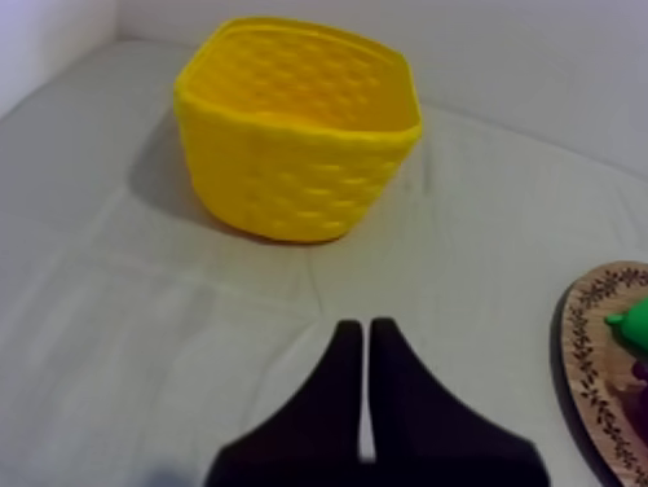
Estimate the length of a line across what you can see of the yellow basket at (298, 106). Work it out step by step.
True size: about 17.5 cm
Edges: (175, 99), (403, 160)
Size in pixels = sqrt((403 - 175)^2 + (160 - 99)^2) = 236 px
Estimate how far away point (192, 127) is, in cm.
34.2
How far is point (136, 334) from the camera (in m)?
0.318
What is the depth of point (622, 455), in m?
0.311
